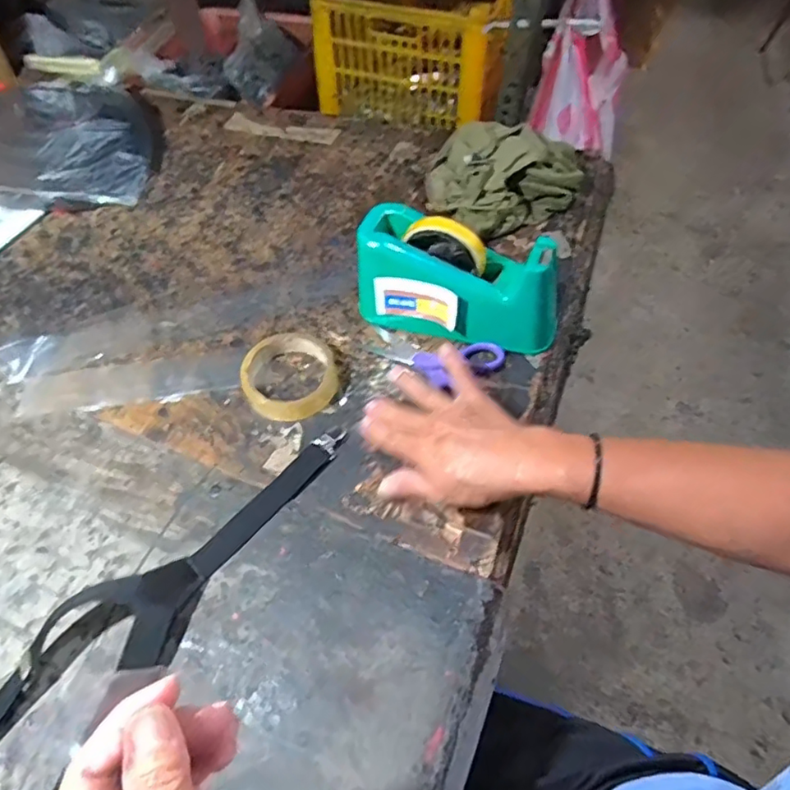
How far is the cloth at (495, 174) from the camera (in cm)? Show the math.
Edges: (424, 180), (583, 180)
Physical size ≈ 18.9 cm
Size in the image = 583 − 424 = 159 px
Focal length ≈ 580 px
Depth = focal length × physical size ÷ size in the image = 580 × 18.9 ÷ 159 = 68.9 cm
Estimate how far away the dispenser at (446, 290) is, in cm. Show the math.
Edges: (357, 259), (558, 296)
Physical size ≈ 20.4 cm
Size in the image = √((558 − 357)² + (296 − 259)²) = 204 px
Depth = focal length × physical size ÷ size in the image = 580 × 20.4 ÷ 204 = 58.0 cm
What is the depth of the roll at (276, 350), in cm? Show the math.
Edges: (239, 377), (338, 377)
Physical size ≈ 9.8 cm
Size in the image = 338 − 239 = 99 px
Depth = focal length × physical size ÷ size in the image = 580 × 9.8 ÷ 99 = 57.4 cm
